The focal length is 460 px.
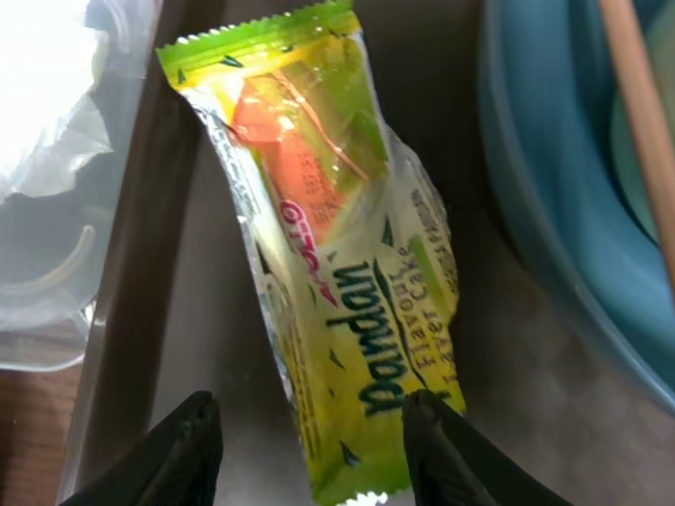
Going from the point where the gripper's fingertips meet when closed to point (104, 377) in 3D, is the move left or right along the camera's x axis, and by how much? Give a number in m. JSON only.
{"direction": "left", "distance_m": 0.055}

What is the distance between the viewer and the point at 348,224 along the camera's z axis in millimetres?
123

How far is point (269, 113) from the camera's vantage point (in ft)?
0.408

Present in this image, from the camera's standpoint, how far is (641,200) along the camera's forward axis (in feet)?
0.434

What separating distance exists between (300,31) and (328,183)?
42 mm

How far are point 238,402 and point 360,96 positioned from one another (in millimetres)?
92

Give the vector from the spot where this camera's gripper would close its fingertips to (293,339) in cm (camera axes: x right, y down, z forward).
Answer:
(-0.4, -1.2, 2.1)

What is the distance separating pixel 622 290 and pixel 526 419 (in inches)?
1.81

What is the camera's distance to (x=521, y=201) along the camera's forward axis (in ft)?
0.323

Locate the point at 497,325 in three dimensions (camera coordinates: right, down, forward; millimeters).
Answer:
(47, 21, 138)

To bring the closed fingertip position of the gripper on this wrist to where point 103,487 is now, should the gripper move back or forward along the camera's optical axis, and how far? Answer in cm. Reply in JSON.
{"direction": "back", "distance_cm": 3.8}

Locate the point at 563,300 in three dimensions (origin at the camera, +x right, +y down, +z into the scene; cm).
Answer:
(5.0, 1.0, 10.4)

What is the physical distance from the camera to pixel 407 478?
11.0cm

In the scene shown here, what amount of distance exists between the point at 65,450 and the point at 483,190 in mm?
140

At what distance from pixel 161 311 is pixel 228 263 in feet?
0.078

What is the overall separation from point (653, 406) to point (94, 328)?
159 mm

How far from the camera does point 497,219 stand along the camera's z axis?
143mm

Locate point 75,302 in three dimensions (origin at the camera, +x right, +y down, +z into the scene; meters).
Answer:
(-0.072, 0.014, 0.121)

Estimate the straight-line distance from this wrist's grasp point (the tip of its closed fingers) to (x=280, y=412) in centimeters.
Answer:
3.6

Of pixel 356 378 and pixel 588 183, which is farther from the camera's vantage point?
pixel 588 183

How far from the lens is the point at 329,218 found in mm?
122

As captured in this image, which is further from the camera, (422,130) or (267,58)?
(422,130)

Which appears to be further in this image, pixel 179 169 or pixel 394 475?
pixel 179 169

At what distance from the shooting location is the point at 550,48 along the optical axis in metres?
0.134

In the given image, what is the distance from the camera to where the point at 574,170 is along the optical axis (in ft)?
0.454
